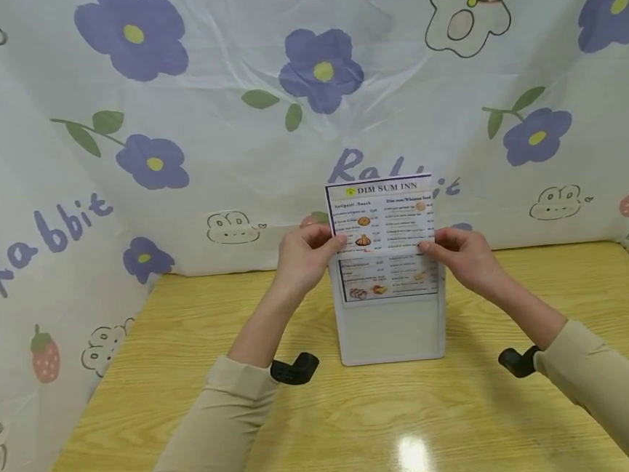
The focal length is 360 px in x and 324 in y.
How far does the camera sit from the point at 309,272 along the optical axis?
1.420 ft

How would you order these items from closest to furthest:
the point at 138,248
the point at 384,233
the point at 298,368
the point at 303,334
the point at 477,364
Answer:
the point at 298,368 → the point at 384,233 → the point at 477,364 → the point at 303,334 → the point at 138,248

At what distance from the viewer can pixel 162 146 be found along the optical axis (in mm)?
580

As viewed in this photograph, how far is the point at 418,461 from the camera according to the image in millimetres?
448

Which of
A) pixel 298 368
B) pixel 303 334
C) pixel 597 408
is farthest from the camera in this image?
pixel 303 334

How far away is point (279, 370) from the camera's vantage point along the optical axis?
0.405m

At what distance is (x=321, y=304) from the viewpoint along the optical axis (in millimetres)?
683

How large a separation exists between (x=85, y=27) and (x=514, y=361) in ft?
2.208

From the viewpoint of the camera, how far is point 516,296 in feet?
1.232

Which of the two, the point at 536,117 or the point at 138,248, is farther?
the point at 138,248

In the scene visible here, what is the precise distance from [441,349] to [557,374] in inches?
8.75

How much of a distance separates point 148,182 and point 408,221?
43.1 centimetres

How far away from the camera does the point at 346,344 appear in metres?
0.551

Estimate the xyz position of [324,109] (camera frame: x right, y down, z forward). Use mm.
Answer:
(15, -206, 526)

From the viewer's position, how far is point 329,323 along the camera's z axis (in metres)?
0.645

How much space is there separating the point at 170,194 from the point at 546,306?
59.5 centimetres

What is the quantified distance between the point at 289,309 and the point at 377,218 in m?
0.174

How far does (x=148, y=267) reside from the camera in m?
0.793

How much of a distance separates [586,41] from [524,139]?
159mm

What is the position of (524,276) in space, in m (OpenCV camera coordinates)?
(0.415, 0.091, 0.652)

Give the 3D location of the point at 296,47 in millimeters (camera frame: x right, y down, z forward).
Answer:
(-22, -273, 472)

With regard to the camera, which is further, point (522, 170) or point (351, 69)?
point (522, 170)
